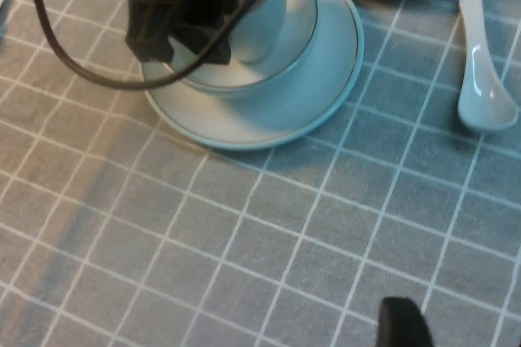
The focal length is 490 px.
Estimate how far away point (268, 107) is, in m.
0.391
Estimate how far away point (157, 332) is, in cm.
35.3
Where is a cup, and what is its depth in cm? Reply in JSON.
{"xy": [254, 36], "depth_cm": 34.6}
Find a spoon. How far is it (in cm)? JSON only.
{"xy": [487, 108], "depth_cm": 36.5}
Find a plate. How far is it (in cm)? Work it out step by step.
Location: (252, 123)
Opposite edges: (185, 135), (363, 38)
Apparent size = √((363 - 185)² + (135 - 38)²) = 203 px
Actual size ≈ 15.9 cm
Depth = focal length · actual size / apparent size = 490 · 15.9 / 203 = 38.4 cm
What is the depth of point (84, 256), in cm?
37.7
